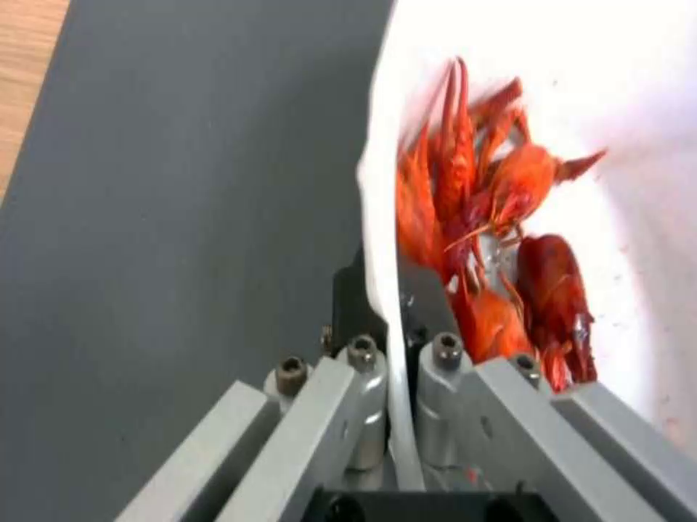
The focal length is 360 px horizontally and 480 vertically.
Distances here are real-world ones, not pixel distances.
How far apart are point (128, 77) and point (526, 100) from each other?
216 millimetres

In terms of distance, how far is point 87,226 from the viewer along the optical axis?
6.35 inches

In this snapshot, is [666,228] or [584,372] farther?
[666,228]

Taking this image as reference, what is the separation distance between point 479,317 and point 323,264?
7.7 centimetres

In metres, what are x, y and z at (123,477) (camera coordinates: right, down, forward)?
(-0.086, 0.062, 0.135)

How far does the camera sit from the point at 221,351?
15.7 centimetres

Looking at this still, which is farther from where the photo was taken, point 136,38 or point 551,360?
point 136,38

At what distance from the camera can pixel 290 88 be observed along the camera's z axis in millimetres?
212

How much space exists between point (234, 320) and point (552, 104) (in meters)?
0.186

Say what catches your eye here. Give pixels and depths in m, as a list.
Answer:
- shells (520, 184): 0.171 m

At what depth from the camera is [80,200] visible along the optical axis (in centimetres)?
16.4

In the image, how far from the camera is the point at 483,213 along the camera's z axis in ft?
0.550

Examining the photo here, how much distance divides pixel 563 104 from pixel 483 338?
0.118 metres

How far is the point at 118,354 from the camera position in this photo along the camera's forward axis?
0.484 ft

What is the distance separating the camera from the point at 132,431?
140 millimetres

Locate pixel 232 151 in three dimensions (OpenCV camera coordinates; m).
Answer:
(-0.062, -0.045, 0.190)

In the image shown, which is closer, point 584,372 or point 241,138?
point 584,372

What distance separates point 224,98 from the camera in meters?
0.200
